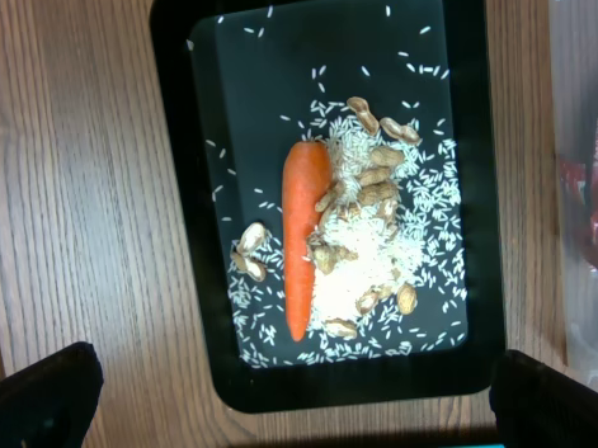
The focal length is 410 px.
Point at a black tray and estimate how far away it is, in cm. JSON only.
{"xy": [450, 372], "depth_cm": 29.5}
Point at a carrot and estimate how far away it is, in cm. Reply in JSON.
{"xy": [309, 168], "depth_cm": 25.5}
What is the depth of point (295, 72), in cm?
27.1
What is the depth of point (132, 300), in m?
0.305
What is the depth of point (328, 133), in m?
0.275
